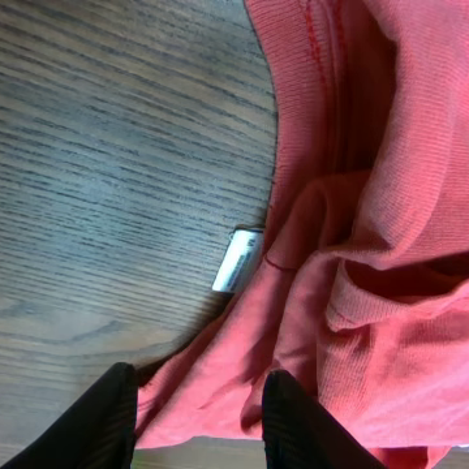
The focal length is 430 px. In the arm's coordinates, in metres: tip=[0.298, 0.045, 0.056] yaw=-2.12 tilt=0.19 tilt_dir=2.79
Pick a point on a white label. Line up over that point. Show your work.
White label: at (241, 259)
Spot straight below the gripper: (194, 218)
Offset right in the image: about 0.018 m
Offset up in the image: about -0.020 m
Image right, in the arm's axes = (cos(yaw), sin(yaw)) = (cos(-2.12), sin(-2.12)) = (-0.522, -0.853)
Image up, in the arm's axes = (-sin(yaw), cos(yaw)) = (0.853, -0.522)
Move = offset right * image right + offset up * image up = 0.018 * (-0.522, -0.853) + (-0.020) * (0.853, -0.522) = (-0.026, -0.005) m
New position = tip + move = (0.298, 0.045) + (-0.026, -0.005) = (0.272, 0.040) m
Distance to move = sqrt((-0.026)^2 + (-0.005)^2) = 0.026 m
Already lined up (within 0.02 m)? 0.026 >= 0.02, so no
